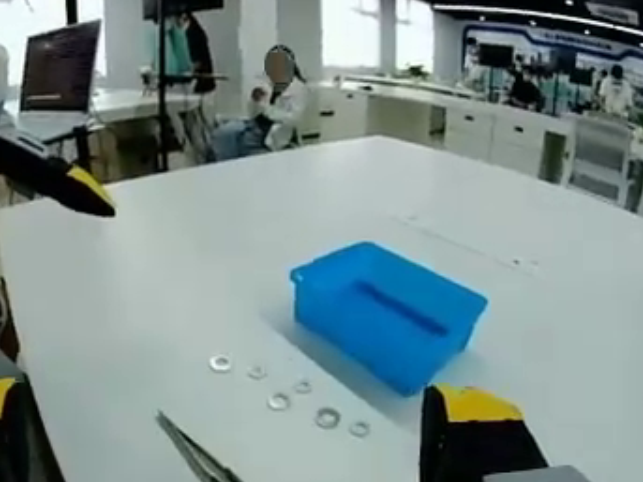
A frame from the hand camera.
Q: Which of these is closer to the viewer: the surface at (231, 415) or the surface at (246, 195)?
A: the surface at (231, 415)
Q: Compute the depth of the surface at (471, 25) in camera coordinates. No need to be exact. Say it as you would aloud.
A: five hundred sixty-eight centimetres
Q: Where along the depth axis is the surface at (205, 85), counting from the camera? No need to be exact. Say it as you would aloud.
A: two hundred thirty centimetres
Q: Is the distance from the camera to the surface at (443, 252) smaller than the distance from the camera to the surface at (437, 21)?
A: yep
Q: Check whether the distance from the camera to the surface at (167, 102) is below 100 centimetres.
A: nope
